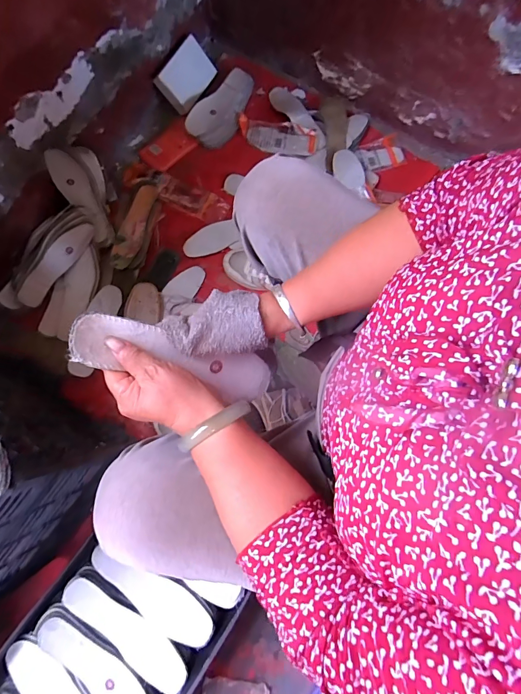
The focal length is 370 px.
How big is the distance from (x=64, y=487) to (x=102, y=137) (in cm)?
77.7

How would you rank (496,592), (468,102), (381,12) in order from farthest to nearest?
1. (468,102)
2. (381,12)
3. (496,592)

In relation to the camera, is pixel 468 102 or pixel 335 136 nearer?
pixel 468 102

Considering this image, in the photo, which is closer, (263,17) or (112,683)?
(112,683)

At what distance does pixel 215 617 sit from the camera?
61.0cm

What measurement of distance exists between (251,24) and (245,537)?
3.723 feet

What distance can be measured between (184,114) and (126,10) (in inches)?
9.88

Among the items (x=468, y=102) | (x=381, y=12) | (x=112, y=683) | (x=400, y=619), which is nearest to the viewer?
(x=400, y=619)

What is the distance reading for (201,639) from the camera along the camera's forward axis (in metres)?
0.594

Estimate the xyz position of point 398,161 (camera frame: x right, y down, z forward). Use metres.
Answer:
(0.363, -0.488, 0.945)

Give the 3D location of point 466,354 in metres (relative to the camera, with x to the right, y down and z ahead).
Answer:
(0.128, 0.004, 0.228)

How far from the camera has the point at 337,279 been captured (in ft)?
1.235

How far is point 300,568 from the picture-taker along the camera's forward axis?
11.79 inches

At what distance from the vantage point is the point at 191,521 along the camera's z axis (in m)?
0.351

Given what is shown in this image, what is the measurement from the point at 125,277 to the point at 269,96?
630mm

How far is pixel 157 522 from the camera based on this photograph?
0.342 m

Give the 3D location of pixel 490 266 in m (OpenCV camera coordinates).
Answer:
(0.153, -0.054, 0.242)

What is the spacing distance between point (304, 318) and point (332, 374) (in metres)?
0.077

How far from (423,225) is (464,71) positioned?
669 millimetres

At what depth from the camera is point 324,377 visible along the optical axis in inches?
17.32

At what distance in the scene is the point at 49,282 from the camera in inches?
32.46

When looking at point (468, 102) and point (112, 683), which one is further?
point (468, 102)

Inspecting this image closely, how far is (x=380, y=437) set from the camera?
0.909 feet
